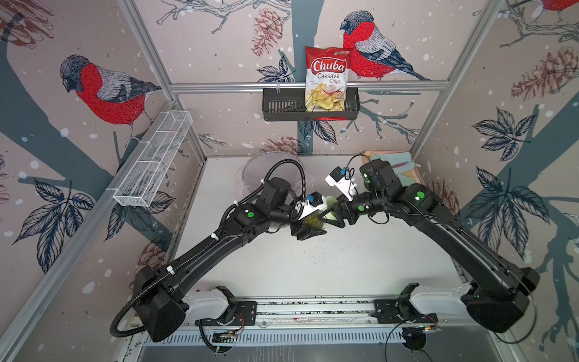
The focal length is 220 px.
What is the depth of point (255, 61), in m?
0.90
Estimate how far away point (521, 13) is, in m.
0.67
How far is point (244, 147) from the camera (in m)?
1.25
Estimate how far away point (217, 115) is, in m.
1.09
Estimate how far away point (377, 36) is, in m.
0.85
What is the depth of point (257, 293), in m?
0.79
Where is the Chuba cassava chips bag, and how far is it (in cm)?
(327, 69), 85.9 cm
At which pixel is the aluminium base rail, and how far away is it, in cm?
(332, 313), 75.5 cm
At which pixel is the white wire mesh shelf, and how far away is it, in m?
(172, 128), 0.929 m
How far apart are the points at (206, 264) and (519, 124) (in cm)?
96.3
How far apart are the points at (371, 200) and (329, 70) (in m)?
0.57
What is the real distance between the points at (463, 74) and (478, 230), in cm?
63.3
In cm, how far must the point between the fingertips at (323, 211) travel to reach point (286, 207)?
11.6
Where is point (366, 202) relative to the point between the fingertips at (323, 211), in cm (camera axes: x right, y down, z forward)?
9.5, -4.0, -10.2
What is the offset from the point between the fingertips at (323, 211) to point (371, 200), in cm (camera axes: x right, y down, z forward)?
10.8, -4.5, -9.9
